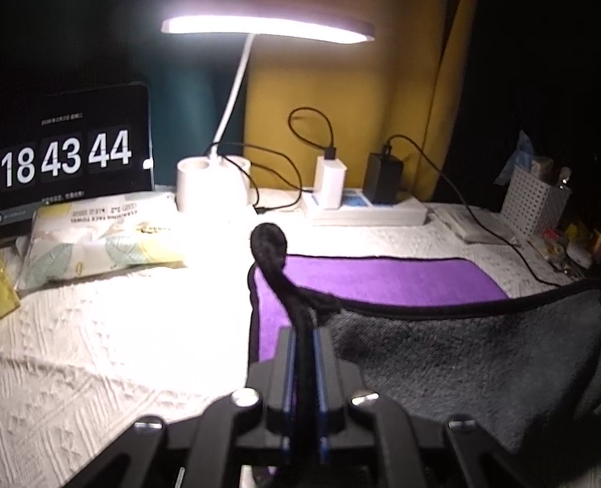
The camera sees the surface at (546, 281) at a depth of 14.4 in.
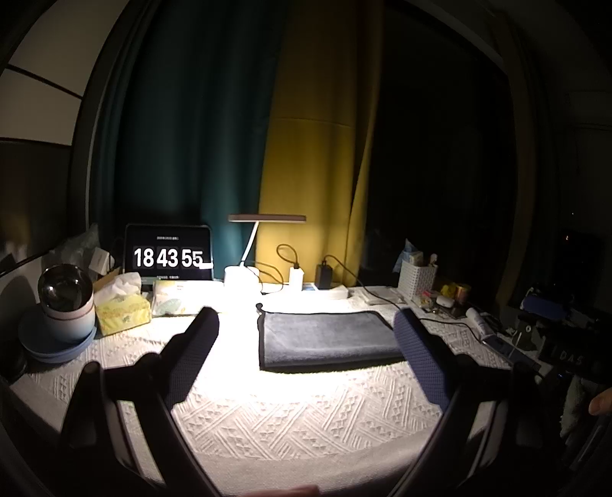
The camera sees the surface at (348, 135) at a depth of 23.3 in.
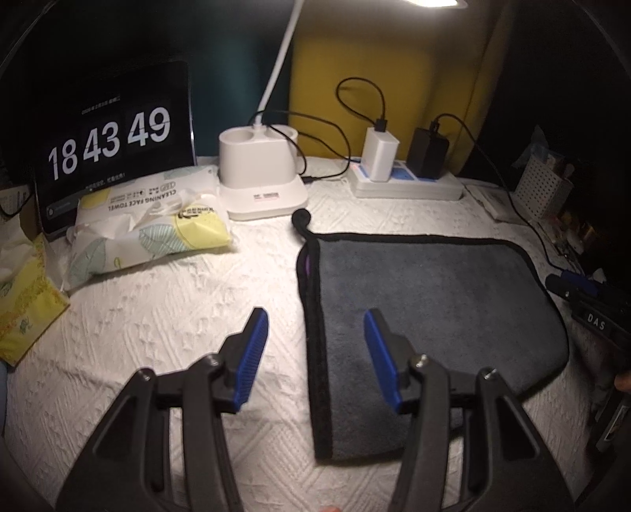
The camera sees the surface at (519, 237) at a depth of 11.6 in.
